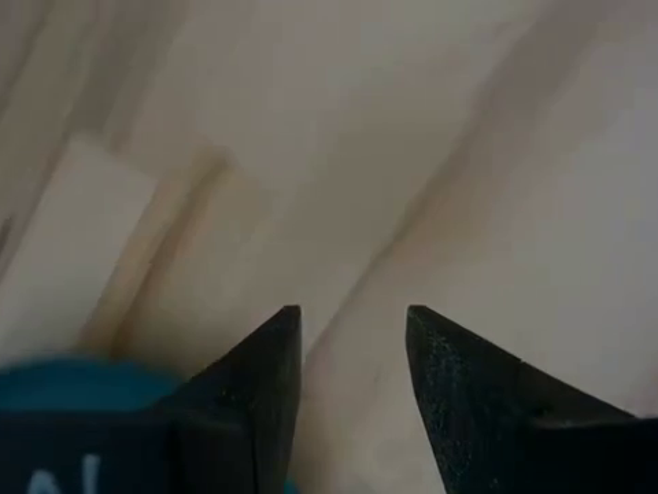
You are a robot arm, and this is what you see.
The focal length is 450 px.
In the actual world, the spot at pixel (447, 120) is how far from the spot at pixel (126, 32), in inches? 5.2 in
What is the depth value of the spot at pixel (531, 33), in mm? 168 mm
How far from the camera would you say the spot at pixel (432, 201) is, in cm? 18.6 cm
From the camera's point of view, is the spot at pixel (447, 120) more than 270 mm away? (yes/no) no
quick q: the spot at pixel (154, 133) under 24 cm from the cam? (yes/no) yes
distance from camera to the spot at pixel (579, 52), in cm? 16.9 cm
